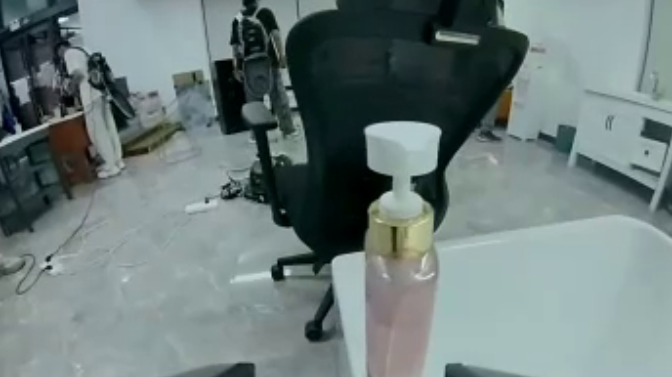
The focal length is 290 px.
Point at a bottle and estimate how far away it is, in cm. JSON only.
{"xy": [403, 264], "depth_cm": 15.6}
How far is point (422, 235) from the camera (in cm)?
15.4
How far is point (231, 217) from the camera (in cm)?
180.0
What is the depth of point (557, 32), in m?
2.617
